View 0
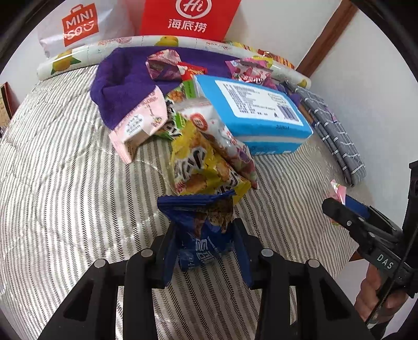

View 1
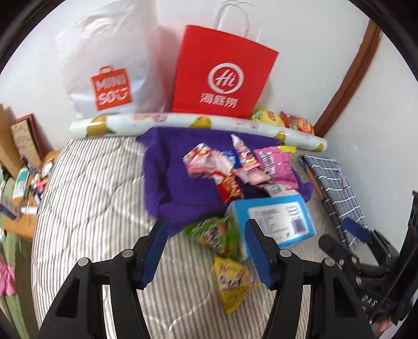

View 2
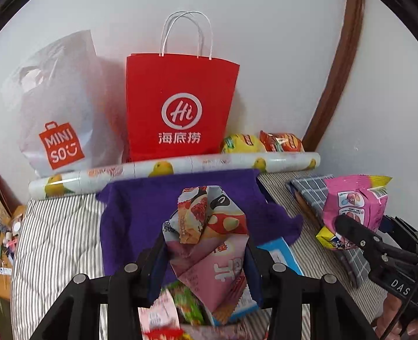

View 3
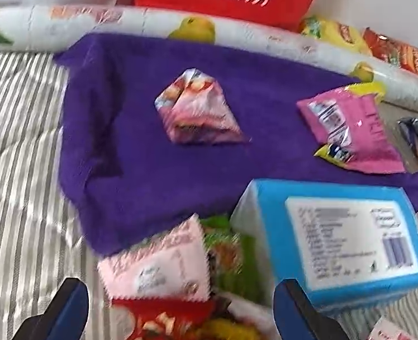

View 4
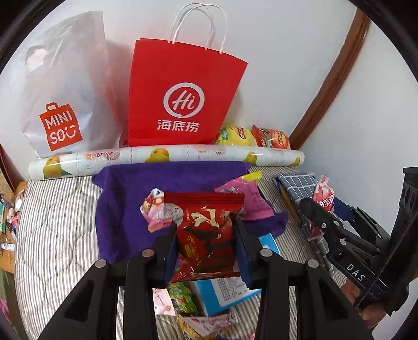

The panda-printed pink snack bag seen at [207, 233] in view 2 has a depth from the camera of 3.8 in.
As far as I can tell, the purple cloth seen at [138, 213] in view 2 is 12.4 in from the camera.
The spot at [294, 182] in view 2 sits 17.2 in from the camera.
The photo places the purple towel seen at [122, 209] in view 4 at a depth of 10.4 in.
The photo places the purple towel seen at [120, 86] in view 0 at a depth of 5.6 in.
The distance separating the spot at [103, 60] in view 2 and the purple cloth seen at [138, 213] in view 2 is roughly 14.0 in.
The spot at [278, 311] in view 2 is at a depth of 1.7 in.
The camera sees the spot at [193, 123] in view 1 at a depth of 14.0 in.
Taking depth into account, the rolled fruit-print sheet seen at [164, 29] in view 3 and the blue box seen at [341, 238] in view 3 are 10.8 in apart.
